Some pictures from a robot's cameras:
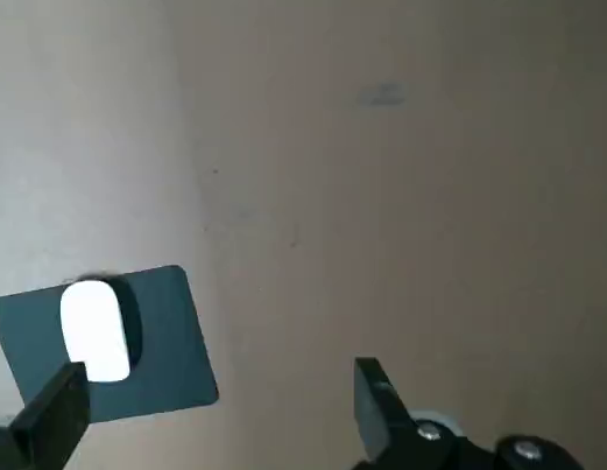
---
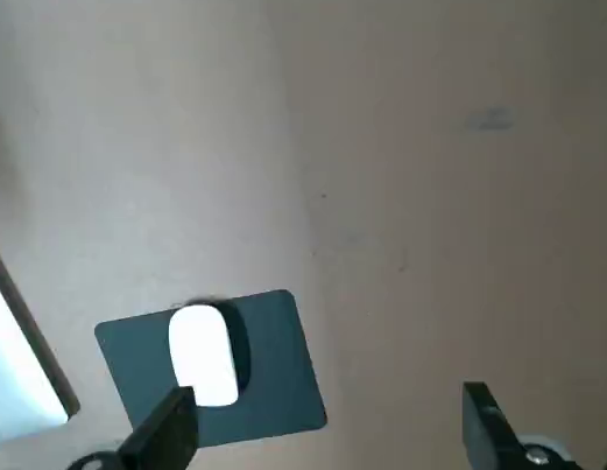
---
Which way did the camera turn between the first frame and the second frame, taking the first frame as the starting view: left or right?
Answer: left
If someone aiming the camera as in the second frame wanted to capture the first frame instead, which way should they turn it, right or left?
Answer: right
